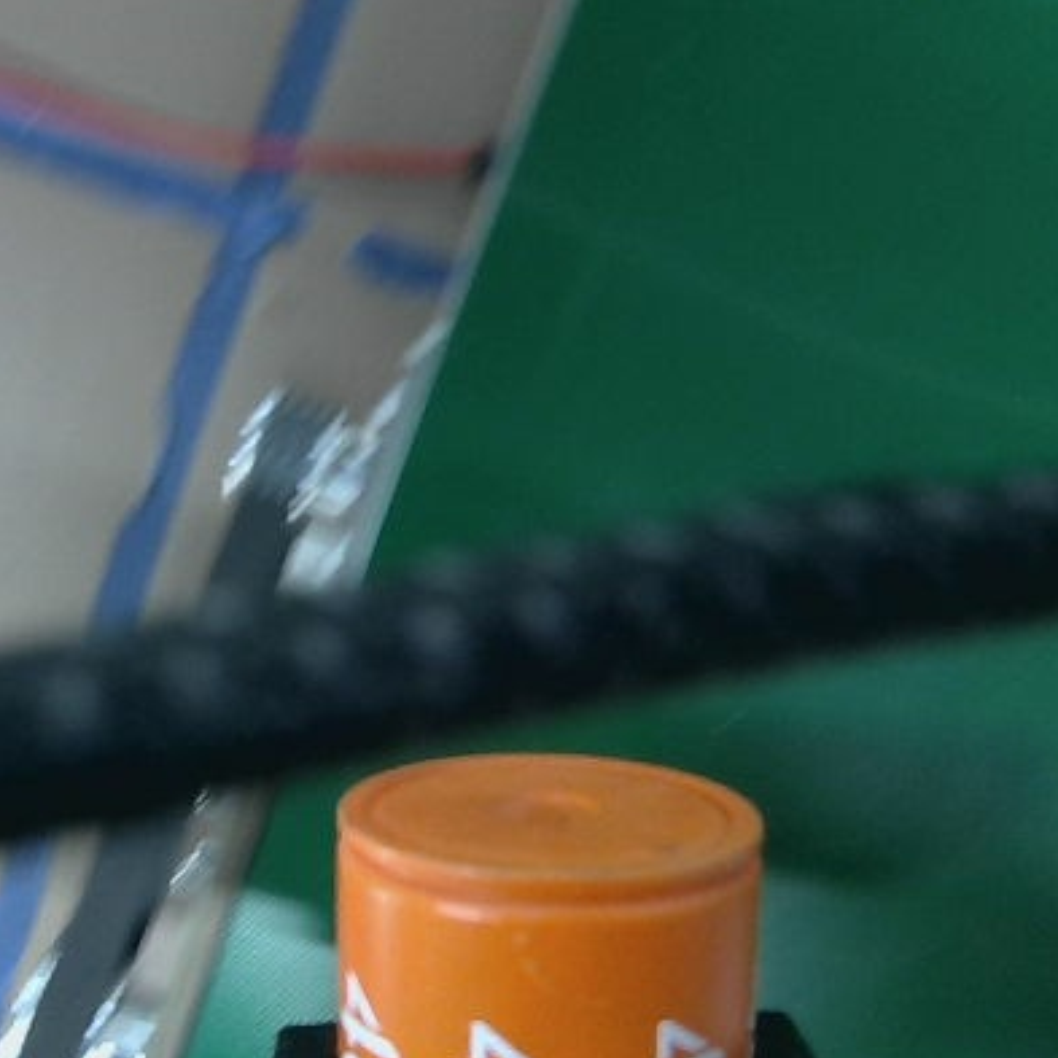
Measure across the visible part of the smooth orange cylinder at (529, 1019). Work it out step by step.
Real span ≈ 4.3 cm
Opposite edges: (339, 1018), (748, 1021)
Span in the image = sqrt((748 - 339)^2 + (1021 - 1018)^2) = 409 px
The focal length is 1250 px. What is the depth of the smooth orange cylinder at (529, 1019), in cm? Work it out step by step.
Distance from the camera = focal length * real span / span in the image = 1250 * 4.3 / 409 = 13.1 cm
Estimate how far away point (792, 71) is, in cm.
17.8
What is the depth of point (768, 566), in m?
0.18
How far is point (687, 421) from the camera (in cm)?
18.4
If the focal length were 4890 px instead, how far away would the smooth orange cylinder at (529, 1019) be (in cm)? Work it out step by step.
Distance from the camera = focal length * real span / span in the image = 4890 * 4.3 / 409 = 51.4 cm
